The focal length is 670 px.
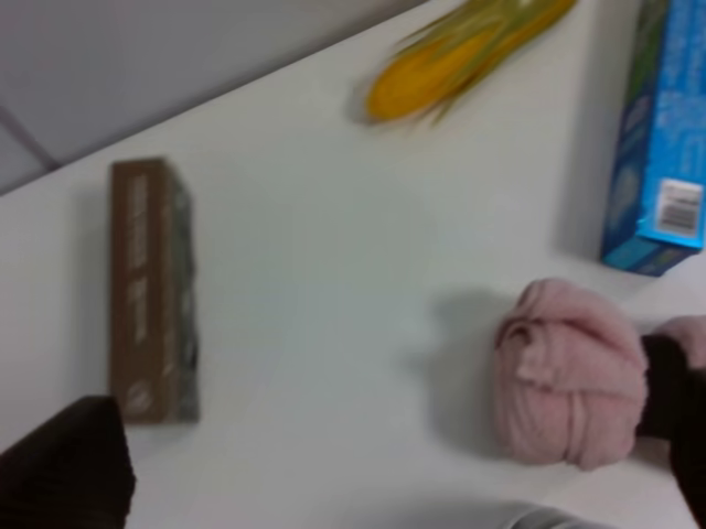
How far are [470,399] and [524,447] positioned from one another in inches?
2.43

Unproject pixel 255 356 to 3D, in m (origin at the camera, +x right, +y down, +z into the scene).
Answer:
(-0.067, 0.057, 0.429)

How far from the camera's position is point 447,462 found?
0.418 m

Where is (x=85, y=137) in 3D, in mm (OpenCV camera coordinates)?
(-190, -91, 469)

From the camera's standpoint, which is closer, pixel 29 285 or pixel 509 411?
pixel 509 411

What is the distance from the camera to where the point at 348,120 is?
474mm

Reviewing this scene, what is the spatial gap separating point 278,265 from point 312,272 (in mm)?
23

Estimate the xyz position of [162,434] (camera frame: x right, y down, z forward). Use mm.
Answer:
(-121, 103, 415)

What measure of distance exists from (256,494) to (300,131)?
0.242 meters

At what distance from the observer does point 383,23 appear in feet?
1.622

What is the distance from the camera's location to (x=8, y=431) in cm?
41.2

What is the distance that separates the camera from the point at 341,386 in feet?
1.400

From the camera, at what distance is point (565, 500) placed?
1.355ft

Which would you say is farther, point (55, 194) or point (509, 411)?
point (55, 194)

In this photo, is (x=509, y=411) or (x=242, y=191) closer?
(x=509, y=411)

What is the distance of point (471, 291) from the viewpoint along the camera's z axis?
44.6 cm

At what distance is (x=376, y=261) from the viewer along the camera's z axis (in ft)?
1.469

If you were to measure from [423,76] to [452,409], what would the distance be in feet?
0.717

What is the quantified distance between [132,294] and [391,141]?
0.683 feet

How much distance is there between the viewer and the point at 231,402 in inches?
16.60

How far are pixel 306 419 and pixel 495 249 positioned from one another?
0.169 meters
